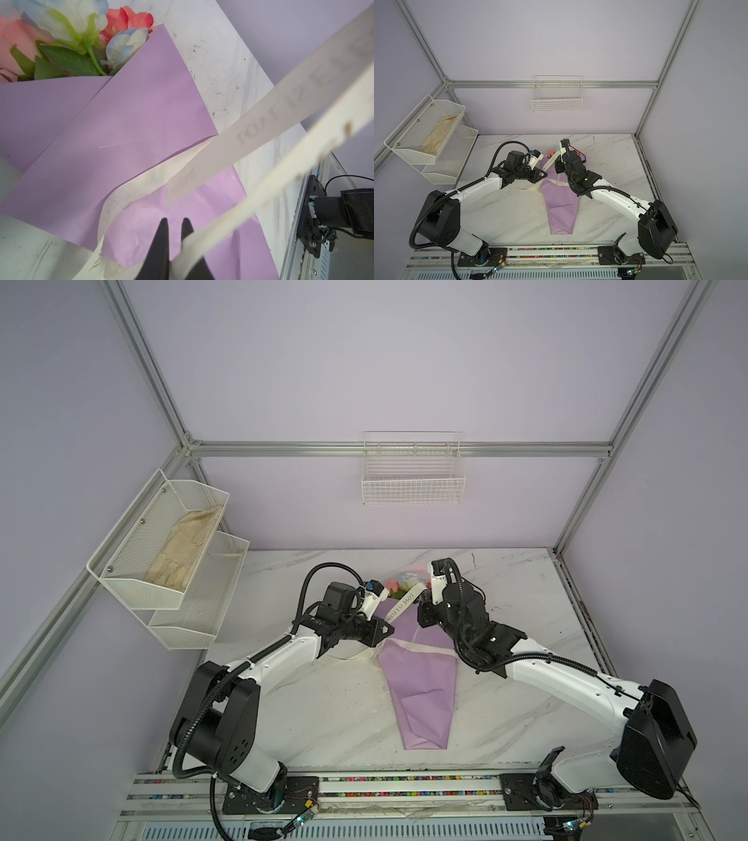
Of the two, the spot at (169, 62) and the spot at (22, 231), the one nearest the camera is the spot at (22, 231).
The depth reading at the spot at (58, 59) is 16.0 cm.
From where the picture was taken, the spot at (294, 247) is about 35.8 cm away.
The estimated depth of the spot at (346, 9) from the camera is 43.6 cm.
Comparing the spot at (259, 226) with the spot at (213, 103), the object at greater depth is the spot at (213, 103).
